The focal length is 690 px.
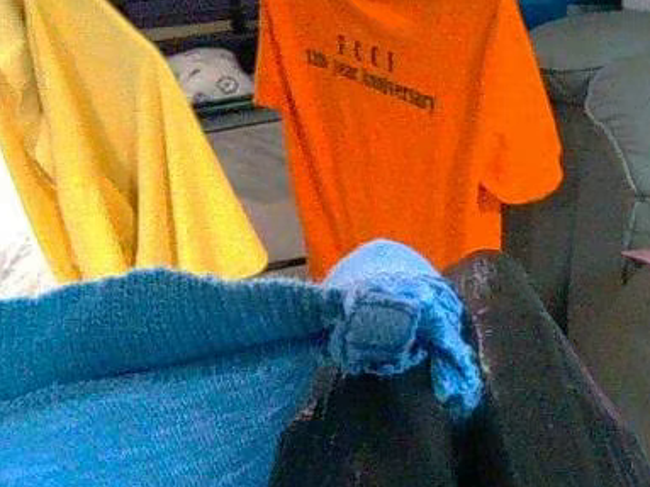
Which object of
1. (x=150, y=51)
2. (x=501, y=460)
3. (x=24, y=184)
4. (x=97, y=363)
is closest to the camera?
(x=501, y=460)

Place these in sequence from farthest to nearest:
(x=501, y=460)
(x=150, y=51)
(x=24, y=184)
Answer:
(x=24, y=184) > (x=150, y=51) > (x=501, y=460)

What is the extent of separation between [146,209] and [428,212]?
33.3 centimetres

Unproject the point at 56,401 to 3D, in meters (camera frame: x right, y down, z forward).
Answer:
(-0.039, 0.023, 0.102)

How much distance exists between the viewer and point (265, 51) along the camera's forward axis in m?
0.945

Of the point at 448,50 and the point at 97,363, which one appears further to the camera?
the point at 448,50

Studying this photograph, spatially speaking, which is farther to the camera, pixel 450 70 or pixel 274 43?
pixel 274 43

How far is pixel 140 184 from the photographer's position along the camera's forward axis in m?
0.756

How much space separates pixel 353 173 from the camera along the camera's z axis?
0.939m

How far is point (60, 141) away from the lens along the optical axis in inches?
30.11

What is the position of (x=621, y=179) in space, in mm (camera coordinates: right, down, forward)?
(328, -71, 735)

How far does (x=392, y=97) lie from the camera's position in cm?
82.5

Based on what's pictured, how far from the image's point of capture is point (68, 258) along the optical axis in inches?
34.37

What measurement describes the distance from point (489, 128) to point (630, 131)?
160mm

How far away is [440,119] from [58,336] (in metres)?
0.710

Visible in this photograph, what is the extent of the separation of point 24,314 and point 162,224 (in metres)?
0.681

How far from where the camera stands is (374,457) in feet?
0.197

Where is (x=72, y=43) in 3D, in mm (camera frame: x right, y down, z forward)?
(-256, -203, 721)

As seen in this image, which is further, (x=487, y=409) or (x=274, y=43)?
(x=274, y=43)

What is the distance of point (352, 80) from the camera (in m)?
0.868

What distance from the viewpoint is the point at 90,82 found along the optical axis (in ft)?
2.412

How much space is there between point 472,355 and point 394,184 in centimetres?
82.6
